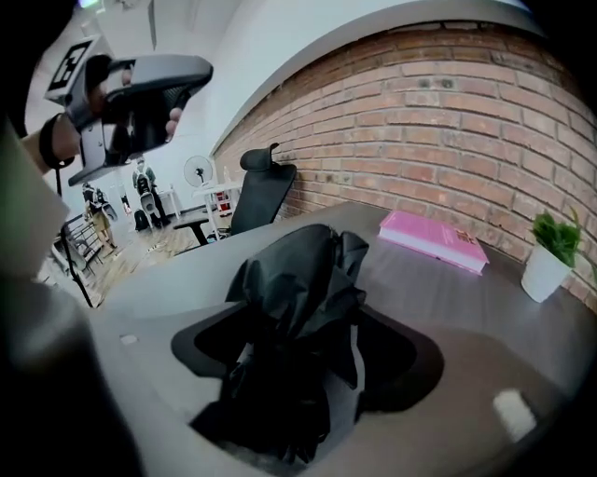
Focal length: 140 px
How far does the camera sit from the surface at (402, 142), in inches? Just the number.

13.2

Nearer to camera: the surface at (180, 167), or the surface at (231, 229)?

surface at (231, 229)

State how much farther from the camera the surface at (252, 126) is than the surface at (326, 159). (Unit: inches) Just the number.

17.8

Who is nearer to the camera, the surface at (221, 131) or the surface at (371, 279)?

surface at (371, 279)

